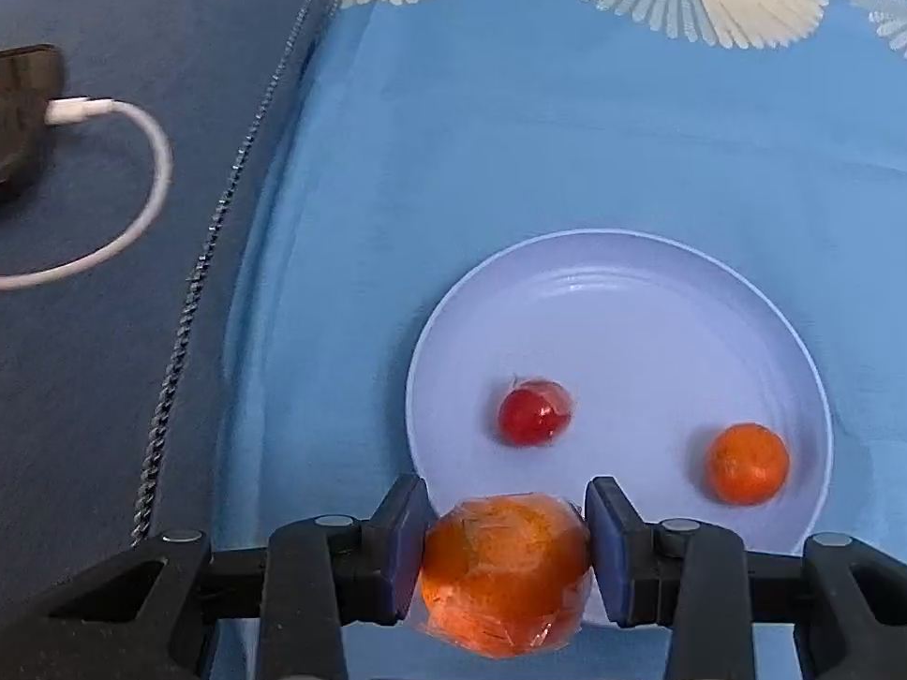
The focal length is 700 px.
Quick check: is the plastic-wrapped red fruit seen at (538, 406) less than 77 millimeters wide?
A. Yes
B. No

A. Yes

State which way the plate seen at (668, 350) must move sideways for it to be horizontally centred in the photo.
A. right
B. left

B. left

